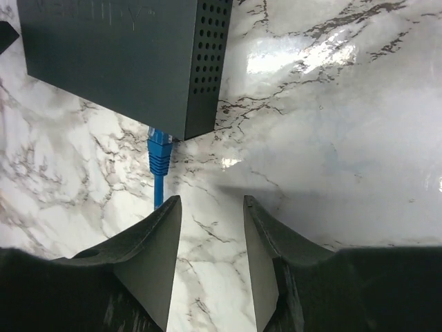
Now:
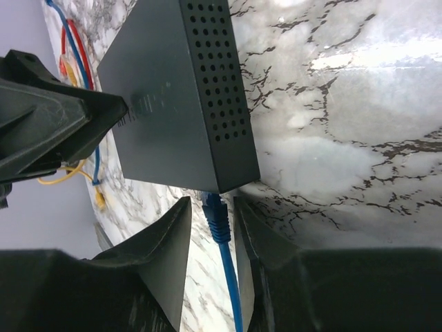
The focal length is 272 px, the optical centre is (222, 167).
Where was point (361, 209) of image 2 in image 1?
[298, 89]
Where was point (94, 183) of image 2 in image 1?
out of view
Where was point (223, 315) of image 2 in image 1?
hidden
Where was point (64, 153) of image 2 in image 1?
out of view
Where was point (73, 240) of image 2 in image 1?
out of view
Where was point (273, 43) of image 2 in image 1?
out of view
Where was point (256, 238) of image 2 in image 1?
on the gripper
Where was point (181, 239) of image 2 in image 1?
on the gripper
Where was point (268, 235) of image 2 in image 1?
on the gripper
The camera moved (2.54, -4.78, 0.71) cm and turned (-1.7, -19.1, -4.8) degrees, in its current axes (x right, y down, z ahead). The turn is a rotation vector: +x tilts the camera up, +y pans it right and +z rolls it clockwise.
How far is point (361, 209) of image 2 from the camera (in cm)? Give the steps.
Match in image 1: (298, 89)
Lens distortion: small
Corrected for the turn = (298, 89) rotated by (1.7, 19.1, 4.8) degrees = (420, 78)
Parallax in y = 78 - 209 = -131 px
Pixels from centre = 78 - 167 = -89 px
Depth = (focal length × move down - pixels from centre × move ahead) / parallax = (272 × (-4.78) - (-89) × 0.71) / (-131) = (-1300.16 - (-63.19)) / (-131) = -1236.97 / (-131) = 9.4 cm
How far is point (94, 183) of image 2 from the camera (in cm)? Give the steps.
Match in image 1: out of view, so can't triangulate
Depth by eye ≈ 49.7 cm
